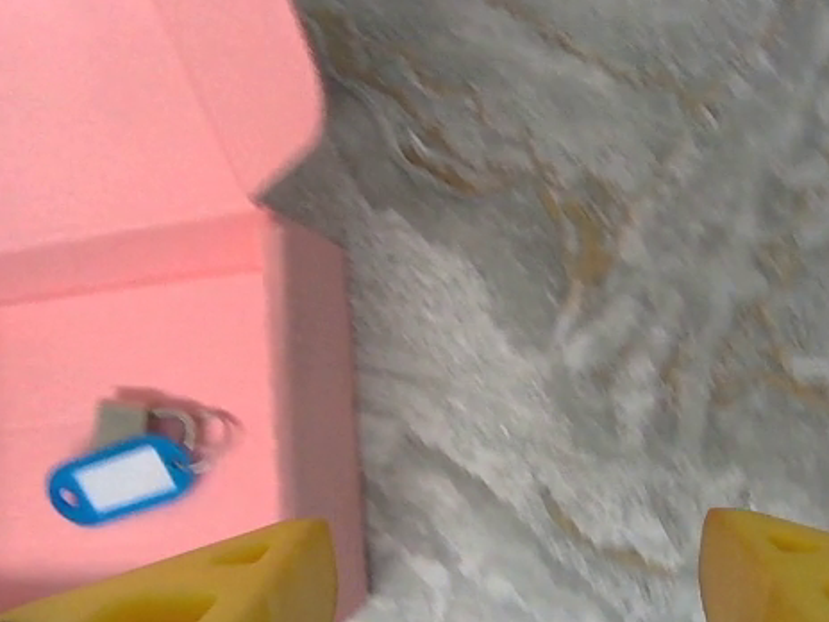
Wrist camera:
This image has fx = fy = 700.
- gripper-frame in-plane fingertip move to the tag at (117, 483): Left: 11.7cm, down: 7.0cm
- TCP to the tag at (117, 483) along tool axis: 9.2cm
